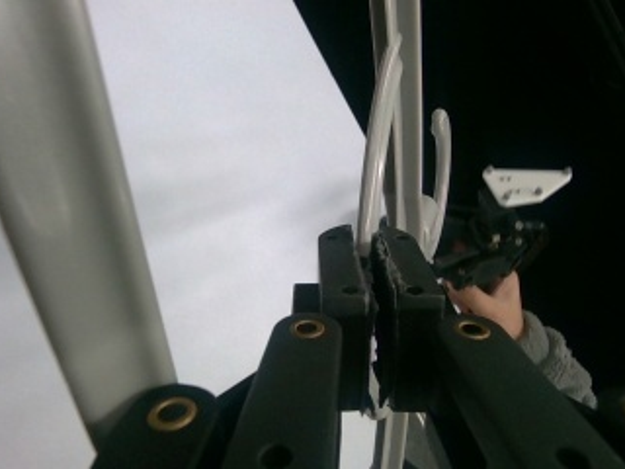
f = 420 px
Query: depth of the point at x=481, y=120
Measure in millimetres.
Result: About 1266 millimetres.
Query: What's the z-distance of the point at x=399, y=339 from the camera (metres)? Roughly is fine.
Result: About 0.08 metres.
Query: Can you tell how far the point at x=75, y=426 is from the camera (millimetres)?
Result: About 218 millimetres.
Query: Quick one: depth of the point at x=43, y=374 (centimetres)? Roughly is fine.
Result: About 22 centimetres.
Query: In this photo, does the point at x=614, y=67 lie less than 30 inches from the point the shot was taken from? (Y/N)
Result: N.
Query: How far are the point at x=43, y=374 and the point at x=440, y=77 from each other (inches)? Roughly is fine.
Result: About 52 inches.
